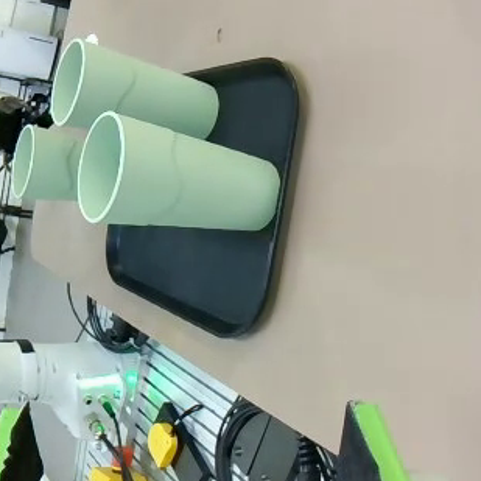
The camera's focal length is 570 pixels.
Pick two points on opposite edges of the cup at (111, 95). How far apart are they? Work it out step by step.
True span: about 17.2 cm
Opposite edges: (54, 77), (211, 129)
Span in the image = sqrt((211 - 54)^2 + (129 - 77)^2) = 165 px
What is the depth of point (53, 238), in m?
0.996
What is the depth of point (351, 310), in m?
0.405
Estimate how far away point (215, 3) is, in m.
0.603
